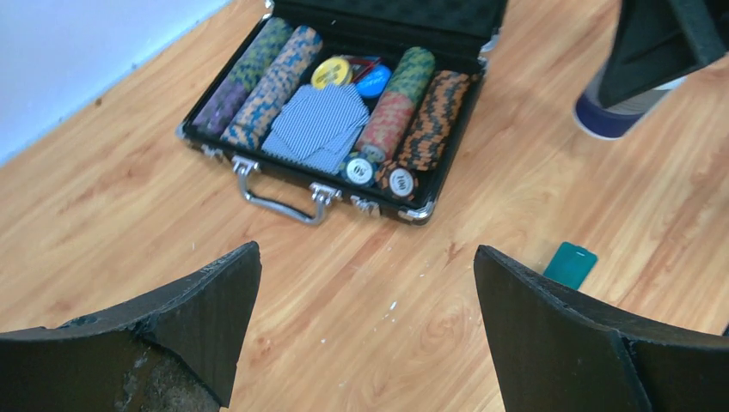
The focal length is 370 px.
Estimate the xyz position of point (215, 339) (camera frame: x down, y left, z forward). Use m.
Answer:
(0.037, 0.044, 0.105)

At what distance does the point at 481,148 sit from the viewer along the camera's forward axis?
0.397 meters

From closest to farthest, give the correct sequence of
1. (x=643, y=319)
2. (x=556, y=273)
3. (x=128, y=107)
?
(x=643, y=319), (x=556, y=273), (x=128, y=107)

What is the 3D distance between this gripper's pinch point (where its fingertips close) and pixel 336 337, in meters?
0.208

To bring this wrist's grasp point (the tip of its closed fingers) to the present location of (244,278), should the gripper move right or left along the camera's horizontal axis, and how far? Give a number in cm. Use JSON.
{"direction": "left", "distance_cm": 4.3}

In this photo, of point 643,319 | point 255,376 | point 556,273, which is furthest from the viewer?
point 255,376

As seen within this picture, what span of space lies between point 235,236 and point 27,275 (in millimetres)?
236

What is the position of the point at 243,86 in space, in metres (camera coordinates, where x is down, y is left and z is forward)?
(-0.142, 0.146, 0.424)

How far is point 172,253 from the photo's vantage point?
0.388m

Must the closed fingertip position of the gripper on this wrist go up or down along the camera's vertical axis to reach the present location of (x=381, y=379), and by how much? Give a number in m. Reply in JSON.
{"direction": "down", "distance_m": 0.126}

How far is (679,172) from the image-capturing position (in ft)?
1.174

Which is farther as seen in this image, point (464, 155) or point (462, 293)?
point (464, 155)

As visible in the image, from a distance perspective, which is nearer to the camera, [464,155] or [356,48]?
[464,155]

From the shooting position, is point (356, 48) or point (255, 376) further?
point (356, 48)

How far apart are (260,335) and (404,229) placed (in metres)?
0.167

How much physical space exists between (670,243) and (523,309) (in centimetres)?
32.0

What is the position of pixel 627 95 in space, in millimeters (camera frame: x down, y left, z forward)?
(-77, -174, 249)

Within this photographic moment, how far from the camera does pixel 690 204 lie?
34.3 cm

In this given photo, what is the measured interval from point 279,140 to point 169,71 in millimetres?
243

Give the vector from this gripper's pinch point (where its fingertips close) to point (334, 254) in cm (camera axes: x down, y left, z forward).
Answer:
(2.7, 3.4, 21.6)

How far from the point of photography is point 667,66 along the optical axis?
22.1 cm

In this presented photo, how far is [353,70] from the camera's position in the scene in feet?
1.450

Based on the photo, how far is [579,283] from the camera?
29.4cm

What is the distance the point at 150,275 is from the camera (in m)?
0.380

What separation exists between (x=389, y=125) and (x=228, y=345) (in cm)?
29.1

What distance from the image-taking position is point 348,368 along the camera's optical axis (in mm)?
319

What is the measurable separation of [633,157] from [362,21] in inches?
13.22
